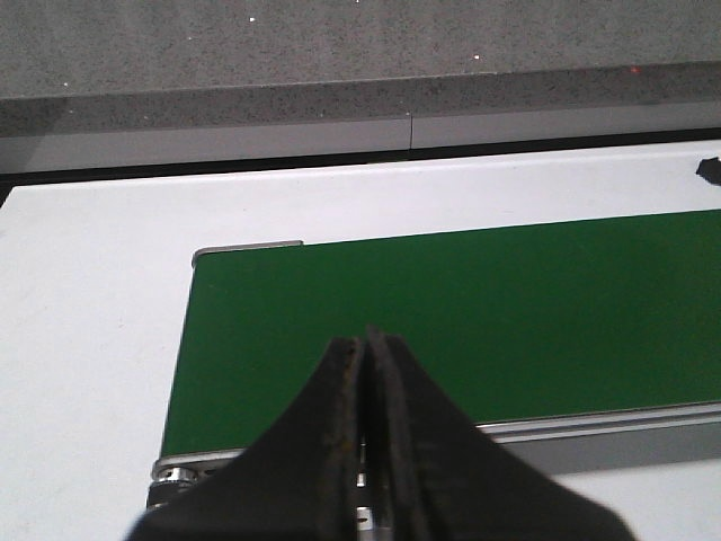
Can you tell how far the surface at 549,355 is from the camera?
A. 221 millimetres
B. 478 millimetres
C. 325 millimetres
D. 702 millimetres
C. 325 millimetres
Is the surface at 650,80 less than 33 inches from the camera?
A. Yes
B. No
A. Yes
